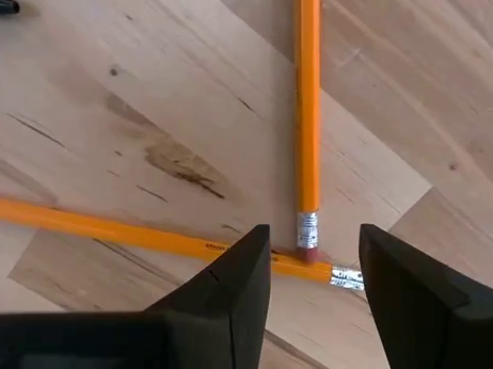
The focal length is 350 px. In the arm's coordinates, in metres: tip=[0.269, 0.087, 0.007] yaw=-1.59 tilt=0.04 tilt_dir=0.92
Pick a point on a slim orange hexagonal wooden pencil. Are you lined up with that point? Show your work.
Slim orange hexagonal wooden pencil: pixel (306, 112)
Going straight down, the gripper lands at: (318, 214)
Error right in the picture ≈ -0.005 m
Error up in the picture ≈ 0.036 m
Picture right, in the arm's axes = (cos(yaw), sin(yaw)) = (cos(-1.59), sin(-1.59)) = (-0.019, -1.000)
Picture up, in the arm's axes = (-sin(yaw), cos(yaw)) = (1.000, -0.019)
Move = error right × picture right + error up × picture up = -0.005 × (-0.019, -1.000) + 0.036 × (1.000, -0.019) = (0.036, 0.004) m
Goal = tip + move = (0.269, 0.087) + (0.036, 0.004) = (0.305, 0.091) m
Distance to move = √(0.036² + 0.004²) = 0.036 m
Lined up (within 0.02 m)? 0.036 ≥ 0.02, so no
